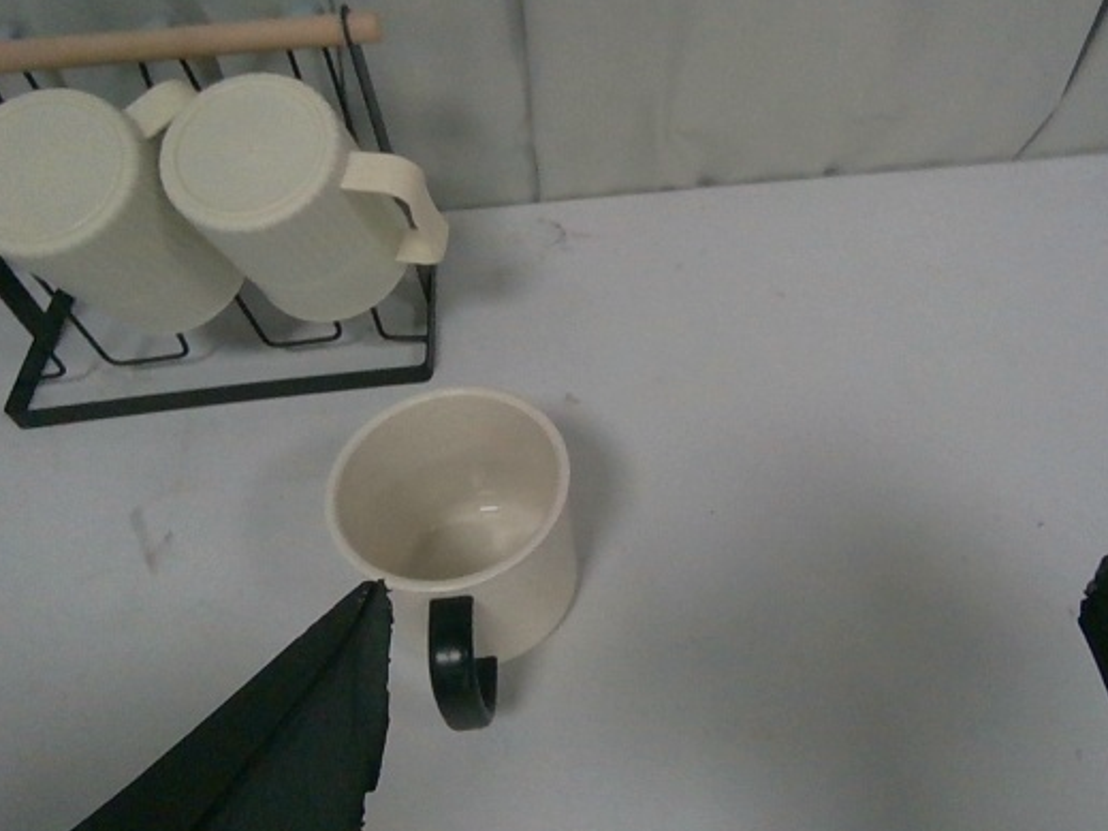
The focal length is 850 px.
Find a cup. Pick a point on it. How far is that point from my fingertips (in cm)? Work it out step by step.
Where the fingertips would meet: pixel (702, 585), depth ≈ 10.0 cm
Cup: pixel (447, 496), depth ≈ 40.2 cm
Ahead = object depth − fingertip depth = 40.2 − 10.0 = 30.2 cm
Right of the fingertips ≈ -9.7 cm
Down from the fingertips ≈ 2.6 cm
Straight-line distance = √(ahead² + right² + down²) = √(30.2² + (-9.7)² + 2.6²) = 31.8 cm
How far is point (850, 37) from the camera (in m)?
0.485
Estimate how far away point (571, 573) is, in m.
0.358
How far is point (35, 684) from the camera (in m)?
0.362
